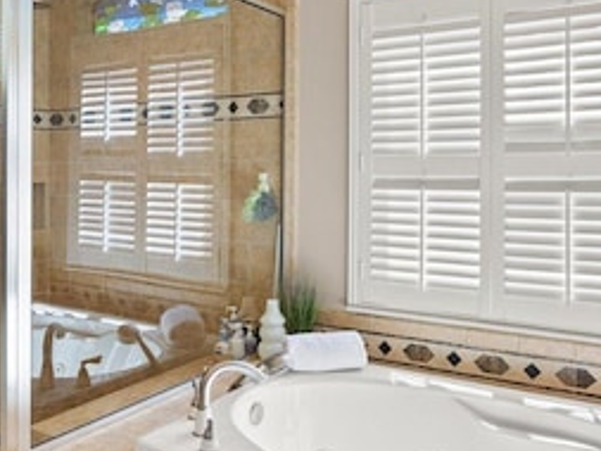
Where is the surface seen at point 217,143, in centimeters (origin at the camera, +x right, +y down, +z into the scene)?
(-34, -33, 254)

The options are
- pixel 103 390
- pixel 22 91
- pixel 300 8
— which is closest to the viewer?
pixel 22 91

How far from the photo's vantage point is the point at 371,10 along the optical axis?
8.74ft

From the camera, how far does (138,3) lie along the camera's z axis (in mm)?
2131

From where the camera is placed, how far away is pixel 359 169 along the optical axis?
2.72m

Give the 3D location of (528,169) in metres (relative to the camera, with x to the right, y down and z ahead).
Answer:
(0.79, -0.20, 2.38)

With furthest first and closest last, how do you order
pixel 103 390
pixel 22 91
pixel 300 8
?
pixel 300 8, pixel 103 390, pixel 22 91

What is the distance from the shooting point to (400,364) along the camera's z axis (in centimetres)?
263

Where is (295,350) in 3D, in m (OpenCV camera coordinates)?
(-0.03, 0.46, 2.44)

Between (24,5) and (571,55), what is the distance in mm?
1775

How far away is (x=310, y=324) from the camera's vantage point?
9.06 ft

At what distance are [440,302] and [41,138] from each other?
5.25 feet

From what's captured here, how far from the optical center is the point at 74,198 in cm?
195

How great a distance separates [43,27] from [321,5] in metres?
1.36

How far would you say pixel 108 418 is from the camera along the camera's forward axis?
203 centimetres

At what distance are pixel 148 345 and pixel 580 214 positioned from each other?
1.58m

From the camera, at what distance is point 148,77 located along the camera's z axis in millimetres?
2218

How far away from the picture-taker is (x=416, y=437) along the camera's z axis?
2272 millimetres

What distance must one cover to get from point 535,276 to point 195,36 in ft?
4.96

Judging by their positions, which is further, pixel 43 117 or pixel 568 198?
pixel 568 198

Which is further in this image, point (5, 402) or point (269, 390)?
point (269, 390)

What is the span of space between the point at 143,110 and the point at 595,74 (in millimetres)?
1536

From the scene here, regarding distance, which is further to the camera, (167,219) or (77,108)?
(167,219)
